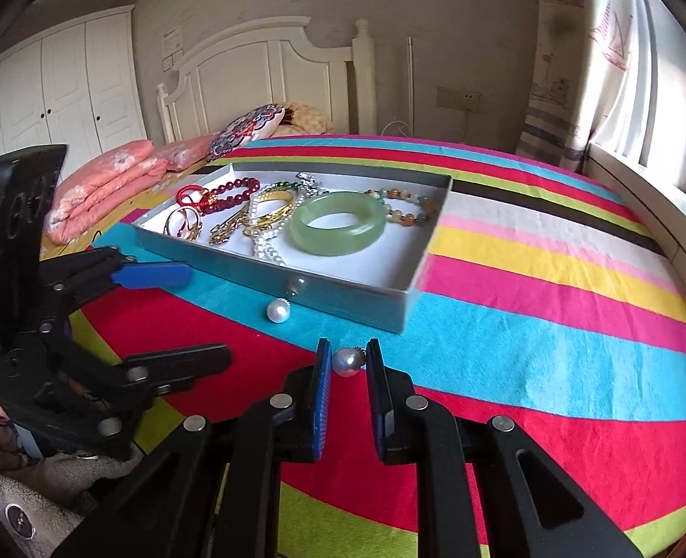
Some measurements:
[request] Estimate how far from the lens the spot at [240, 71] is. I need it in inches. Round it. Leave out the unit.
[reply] 44
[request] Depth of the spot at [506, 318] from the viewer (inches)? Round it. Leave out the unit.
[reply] 6
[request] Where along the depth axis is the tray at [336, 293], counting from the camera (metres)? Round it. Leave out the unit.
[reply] 0.15
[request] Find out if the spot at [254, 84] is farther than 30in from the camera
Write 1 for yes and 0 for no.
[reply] 1
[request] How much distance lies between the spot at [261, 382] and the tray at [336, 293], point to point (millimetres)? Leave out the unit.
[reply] 62
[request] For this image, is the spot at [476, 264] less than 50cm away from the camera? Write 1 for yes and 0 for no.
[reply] 1
